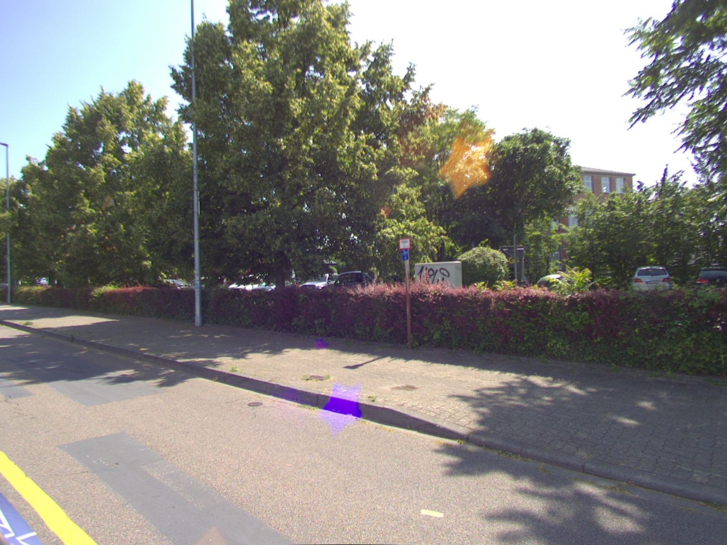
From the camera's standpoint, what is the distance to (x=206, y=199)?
524 inches

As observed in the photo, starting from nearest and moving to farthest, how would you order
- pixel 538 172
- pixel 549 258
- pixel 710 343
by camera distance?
pixel 710 343 < pixel 538 172 < pixel 549 258

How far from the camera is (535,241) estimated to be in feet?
114

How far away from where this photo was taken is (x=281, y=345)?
944cm

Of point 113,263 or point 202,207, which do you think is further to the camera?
point 113,263

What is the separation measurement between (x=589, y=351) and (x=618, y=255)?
84.3 ft

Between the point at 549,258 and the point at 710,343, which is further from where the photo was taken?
the point at 549,258

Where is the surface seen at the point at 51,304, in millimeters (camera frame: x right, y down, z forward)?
(-16256, 1632, 23089)

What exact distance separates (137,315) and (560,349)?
47.3 feet

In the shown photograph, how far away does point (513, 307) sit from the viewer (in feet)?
24.2

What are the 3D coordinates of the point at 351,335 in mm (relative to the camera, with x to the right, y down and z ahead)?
(-272, 1305, 9589)

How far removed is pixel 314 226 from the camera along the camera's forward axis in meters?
11.8

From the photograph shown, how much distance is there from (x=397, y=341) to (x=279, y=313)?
3316mm

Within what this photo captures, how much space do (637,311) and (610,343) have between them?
1.85ft

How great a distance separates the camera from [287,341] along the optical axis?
386 inches

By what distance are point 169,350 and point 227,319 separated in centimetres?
300

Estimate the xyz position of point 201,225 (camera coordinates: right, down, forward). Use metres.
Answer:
(-4.99, -1.41, 13.76)

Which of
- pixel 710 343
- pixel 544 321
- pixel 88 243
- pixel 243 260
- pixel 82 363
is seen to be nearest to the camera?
pixel 710 343

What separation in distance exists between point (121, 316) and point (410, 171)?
12.2 metres

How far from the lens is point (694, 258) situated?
25.2m

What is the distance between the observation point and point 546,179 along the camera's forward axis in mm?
20282

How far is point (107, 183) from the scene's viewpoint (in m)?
22.1

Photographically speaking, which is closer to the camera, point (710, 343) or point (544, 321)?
point (710, 343)
